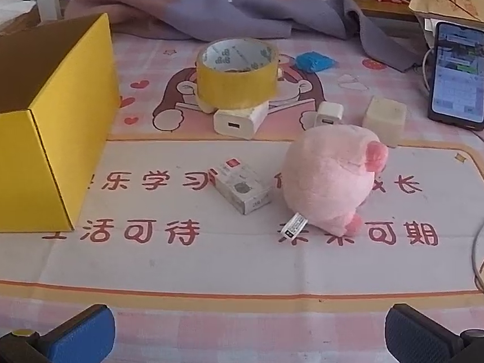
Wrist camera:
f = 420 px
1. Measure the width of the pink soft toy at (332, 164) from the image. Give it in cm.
About 6.9 centimetres.
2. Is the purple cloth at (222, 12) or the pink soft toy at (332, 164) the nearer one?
The pink soft toy.
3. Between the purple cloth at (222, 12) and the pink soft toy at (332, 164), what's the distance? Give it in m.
About 0.415 metres.
